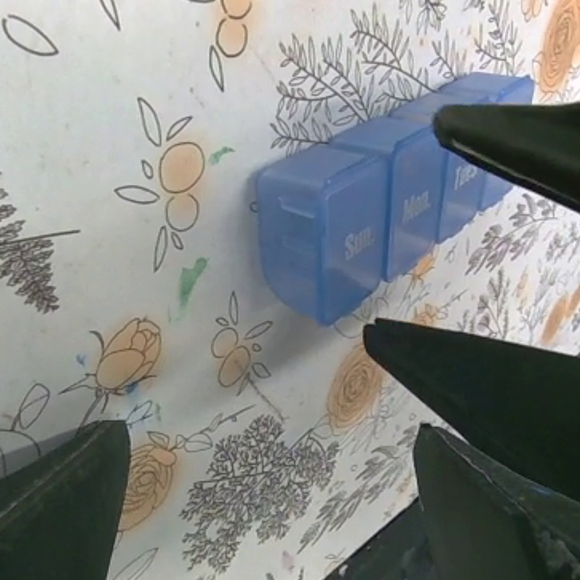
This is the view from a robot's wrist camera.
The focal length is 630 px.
Prompt: How far is the containers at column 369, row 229 laterally from where the fingertips are, in centimetres?
Response: 2.5 to the right

Prompt: Checking: how far is the containers from my camera right now, in centimetres? Just the number.
Response: 15.9

